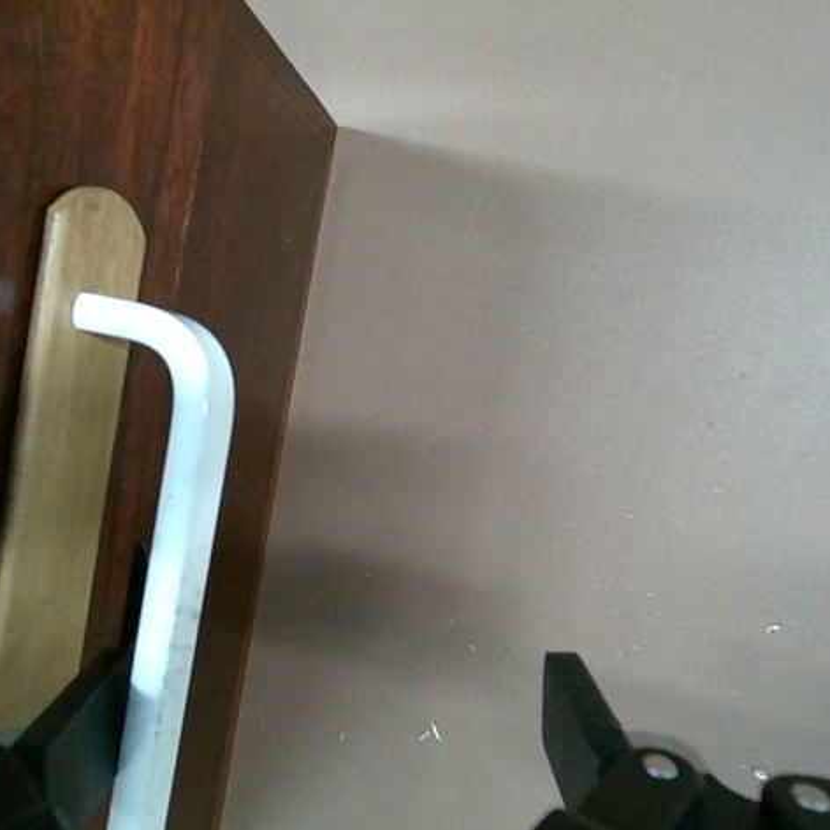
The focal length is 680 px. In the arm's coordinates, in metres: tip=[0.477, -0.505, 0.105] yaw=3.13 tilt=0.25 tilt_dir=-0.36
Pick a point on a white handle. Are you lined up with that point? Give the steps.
White handle: pixel (178, 582)
Spot straight below the gripper: (425, 581)
Error right in the picture ≈ -0.021 m
Error up in the picture ≈ 0.034 m
Picture right, in the arm's axes = (cos(yaw), sin(yaw)) = (cos(3.13), sin(3.13)) = (-1.000, 0.012)
Picture up, in the arm's axes = (-sin(yaw), cos(yaw)) = (-0.012, -1.000)
Move = error right × picture right + error up × picture up = -0.021 × (-1.000, 0.012) + 0.034 × (-0.012, -1.000) = (0.021, -0.034) m
Target = tip + move = (0.477, -0.505) + (0.021, -0.034) = (0.498, -0.539) m
Distance to move = √(0.021² + (-0.034)²) = 0.040 m
Lined up (within 0.02 m)? 0.040 ≥ 0.02, so no
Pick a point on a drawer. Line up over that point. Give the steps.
Drawer: pixel (48, 264)
Spot straight below the gripper: (425, 581)
Error right in the picture ≈ -0.046 m
Error up in the picture ≈ 0.096 m
Picture right, in the arm's axes = (cos(yaw), sin(yaw)) = (cos(3.13), sin(3.13)) = (-1.000, 0.012)
Picture up, in the arm's axes = (-sin(yaw), cos(yaw)) = (-0.012, -1.000)
Move = error right × picture right + error up × picture up = -0.046 × (-1.000, 0.012) + 0.096 × (-0.012, -1.000) = (0.045, -0.097) m
Target = tip + move = (0.477, -0.505) + (0.045, -0.097) = (0.522, -0.602) m
Distance to move = √(0.045² + (-0.097)²) = 0.107 m
Lined up before moving (within 0.02 m)? 0.107 ≥ 0.02, so no
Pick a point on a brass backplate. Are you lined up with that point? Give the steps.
Brass backplate: pixel (65, 510)
Spot straight below the gripper: (425, 581)
Error right in the picture ≈ -0.053 m
Error up in the picture ≈ 0.046 m
Picture right, in the arm's axes = (cos(yaw), sin(yaw)) = (cos(3.13), sin(3.13)) = (-1.000, 0.012)
Picture up, in the arm's axes = (-sin(yaw), cos(yaw)) = (-0.012, -1.000)
Move = error right × picture right + error up × picture up = -0.053 × (-1.000, 0.012) + 0.046 × (-0.012, -1.000) = (0.052, -0.047) m
Target = tip + move = (0.477, -0.505) + (0.052, -0.047) = (0.529, -0.552) m
Distance to move = √(0.052² + (-0.047)²) = 0.070 m
Lined up (within 0.02 m)? 0.070 ≥ 0.02, so no
